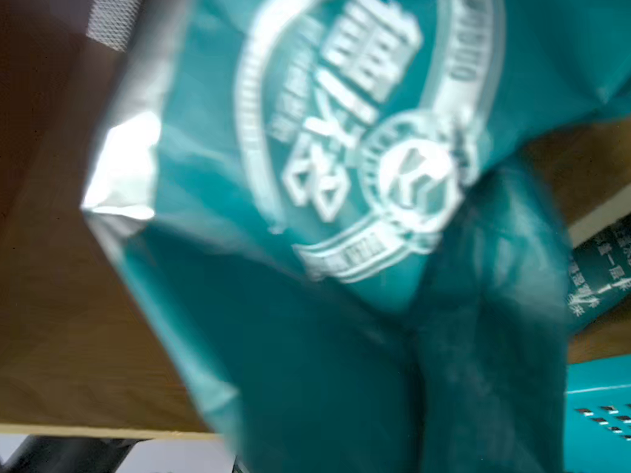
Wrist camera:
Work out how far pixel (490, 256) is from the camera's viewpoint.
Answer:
3.1 inches or so.
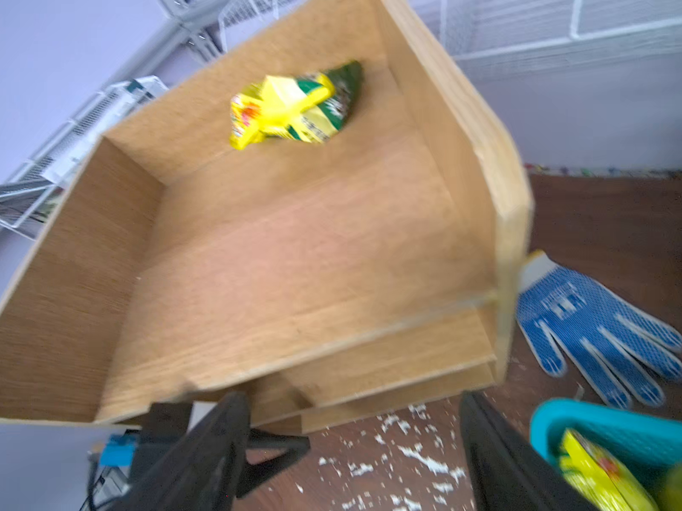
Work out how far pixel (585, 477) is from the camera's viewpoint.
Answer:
10.1 inches or so.
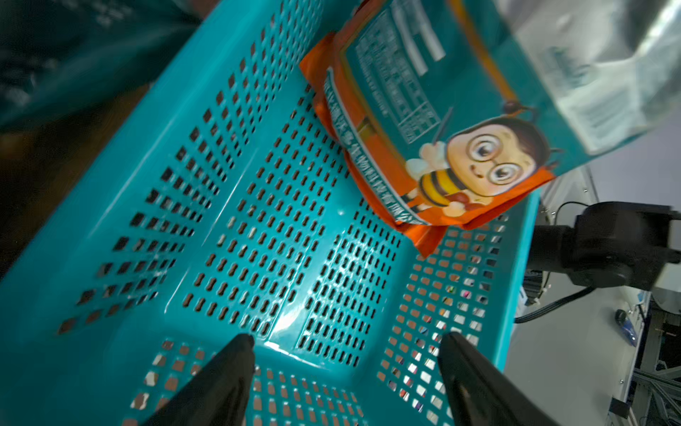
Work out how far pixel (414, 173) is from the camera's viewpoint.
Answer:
7.2 inches or so.
